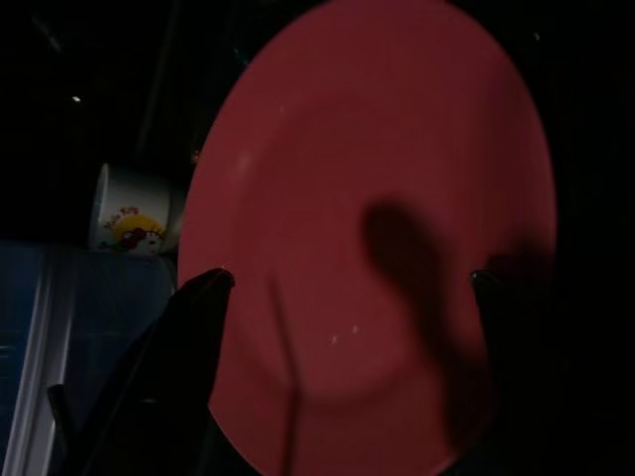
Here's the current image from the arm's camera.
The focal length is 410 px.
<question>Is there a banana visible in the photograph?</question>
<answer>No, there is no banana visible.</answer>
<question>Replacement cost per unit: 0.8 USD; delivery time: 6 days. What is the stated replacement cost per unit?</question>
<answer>0.8 USD</answer>
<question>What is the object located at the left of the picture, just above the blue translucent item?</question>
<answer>A white cup</answer>
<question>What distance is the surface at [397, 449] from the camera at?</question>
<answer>0.120m</answer>
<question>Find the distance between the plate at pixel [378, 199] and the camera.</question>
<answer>0.158m</answer>
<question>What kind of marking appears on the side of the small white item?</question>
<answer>A colourful cartoon design with a yellow patch</answer>
